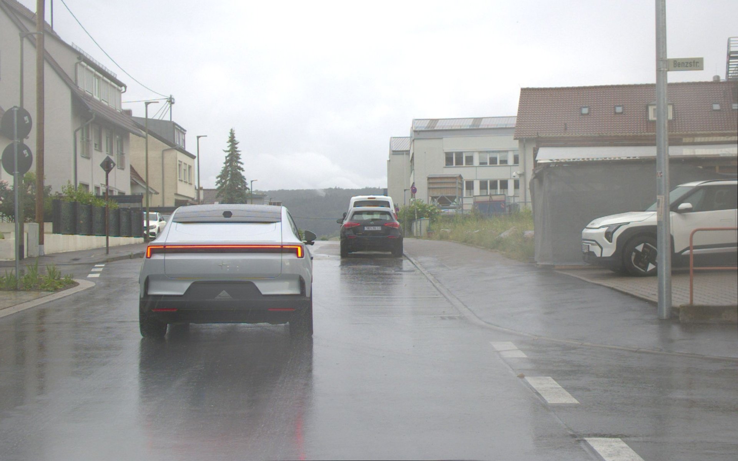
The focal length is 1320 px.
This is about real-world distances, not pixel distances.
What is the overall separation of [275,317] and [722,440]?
21.5 feet

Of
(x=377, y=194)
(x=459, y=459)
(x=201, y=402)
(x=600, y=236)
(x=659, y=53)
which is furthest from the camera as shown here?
(x=377, y=194)

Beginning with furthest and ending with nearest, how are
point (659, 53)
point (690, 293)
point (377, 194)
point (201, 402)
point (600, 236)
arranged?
point (377, 194)
point (600, 236)
point (690, 293)
point (659, 53)
point (201, 402)

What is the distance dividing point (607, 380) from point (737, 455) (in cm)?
1721

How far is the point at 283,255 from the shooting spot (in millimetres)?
14260

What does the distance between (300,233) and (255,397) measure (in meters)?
1.81

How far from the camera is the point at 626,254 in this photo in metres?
22.0

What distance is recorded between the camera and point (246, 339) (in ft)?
46.4

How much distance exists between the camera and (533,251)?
100 feet

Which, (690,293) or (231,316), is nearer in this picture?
(231,316)

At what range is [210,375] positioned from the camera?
14.1 m

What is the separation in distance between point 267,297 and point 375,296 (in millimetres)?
22948

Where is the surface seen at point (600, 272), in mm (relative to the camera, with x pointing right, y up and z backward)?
(4081, -806, -23020)

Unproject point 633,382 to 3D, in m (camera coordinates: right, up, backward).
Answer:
(4.45, -2.59, -21.97)

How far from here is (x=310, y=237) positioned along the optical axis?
53.7ft

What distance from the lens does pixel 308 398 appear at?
1419 cm

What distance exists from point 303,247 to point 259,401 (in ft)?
5.65

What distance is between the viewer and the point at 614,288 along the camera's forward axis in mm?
19127

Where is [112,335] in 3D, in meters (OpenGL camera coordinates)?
(-2.70, -1.15, -13.99)

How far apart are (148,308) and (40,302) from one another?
5.90 m

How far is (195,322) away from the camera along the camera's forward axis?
14.4 m

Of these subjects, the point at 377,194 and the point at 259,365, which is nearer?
the point at 259,365

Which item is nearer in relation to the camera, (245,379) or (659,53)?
(245,379)
